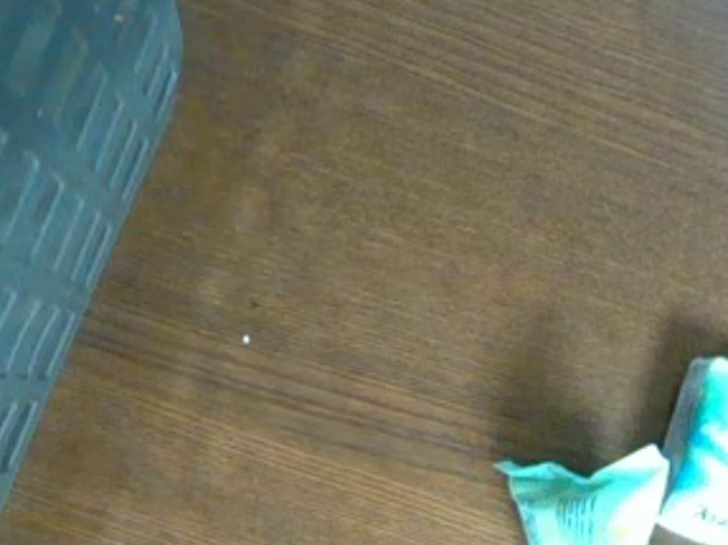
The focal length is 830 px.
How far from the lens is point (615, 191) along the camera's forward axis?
1.242 feet

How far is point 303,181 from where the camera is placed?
1.255 feet

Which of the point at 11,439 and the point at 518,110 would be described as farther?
the point at 518,110

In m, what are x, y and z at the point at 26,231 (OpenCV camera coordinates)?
(-0.103, -0.012, 0.262)

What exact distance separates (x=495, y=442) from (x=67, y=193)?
0.200m

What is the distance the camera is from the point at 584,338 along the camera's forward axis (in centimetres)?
36.5

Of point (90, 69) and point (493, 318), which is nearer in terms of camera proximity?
point (90, 69)

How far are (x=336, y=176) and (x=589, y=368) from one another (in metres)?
0.145

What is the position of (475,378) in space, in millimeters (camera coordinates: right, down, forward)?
(50, 48, 363)

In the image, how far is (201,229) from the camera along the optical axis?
379 mm

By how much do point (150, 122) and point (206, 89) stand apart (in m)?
0.042

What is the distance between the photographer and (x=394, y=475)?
1.165ft

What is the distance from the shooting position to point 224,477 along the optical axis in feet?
1.170

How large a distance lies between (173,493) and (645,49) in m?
0.299

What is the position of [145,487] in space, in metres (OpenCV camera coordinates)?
(-0.093, 0.093, 0.357)

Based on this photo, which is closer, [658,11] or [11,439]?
[11,439]

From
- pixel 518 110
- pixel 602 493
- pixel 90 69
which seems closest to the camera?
pixel 90 69

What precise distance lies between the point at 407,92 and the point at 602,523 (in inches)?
8.32

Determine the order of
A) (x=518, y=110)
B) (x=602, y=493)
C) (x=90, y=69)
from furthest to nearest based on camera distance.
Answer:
(x=518, y=110), (x=602, y=493), (x=90, y=69)

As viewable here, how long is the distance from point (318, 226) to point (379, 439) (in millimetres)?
99

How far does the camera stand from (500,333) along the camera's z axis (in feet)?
1.202

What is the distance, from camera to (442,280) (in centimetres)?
37.2

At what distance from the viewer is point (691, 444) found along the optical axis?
32.7 centimetres
